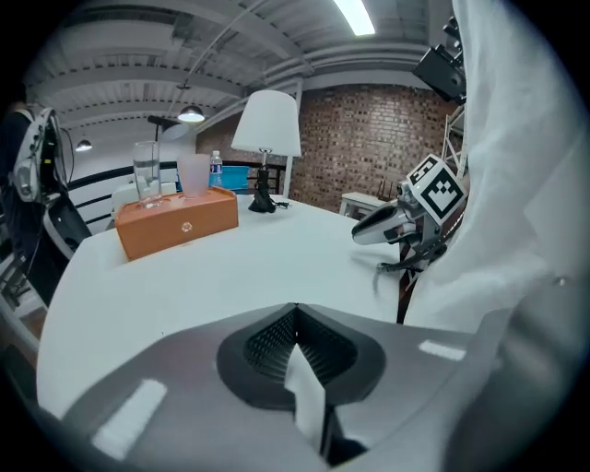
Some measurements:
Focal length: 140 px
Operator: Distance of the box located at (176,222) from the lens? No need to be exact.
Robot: 8 inches.
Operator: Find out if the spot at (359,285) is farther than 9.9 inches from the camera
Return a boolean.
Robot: False
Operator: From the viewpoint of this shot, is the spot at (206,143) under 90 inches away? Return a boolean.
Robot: False
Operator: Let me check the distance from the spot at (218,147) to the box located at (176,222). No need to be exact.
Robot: 190 inches.
